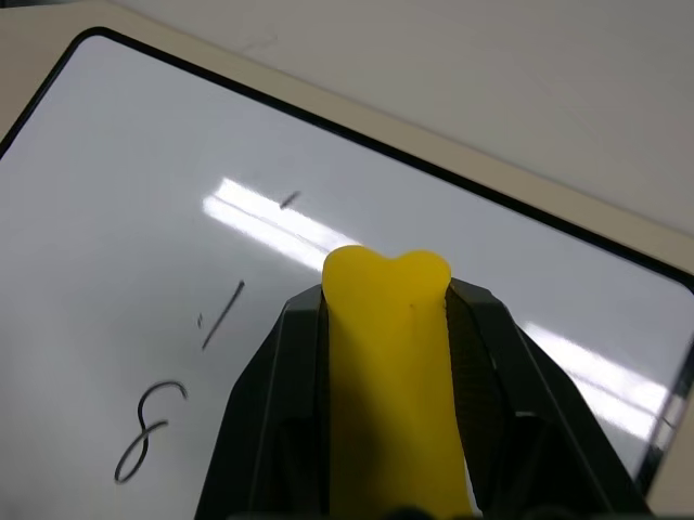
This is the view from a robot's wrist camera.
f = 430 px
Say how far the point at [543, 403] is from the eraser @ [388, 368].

It's about 3.4 cm.

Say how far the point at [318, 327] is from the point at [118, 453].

It's about 12.9 cm.

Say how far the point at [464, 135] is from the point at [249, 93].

It's about 9.5 cm.

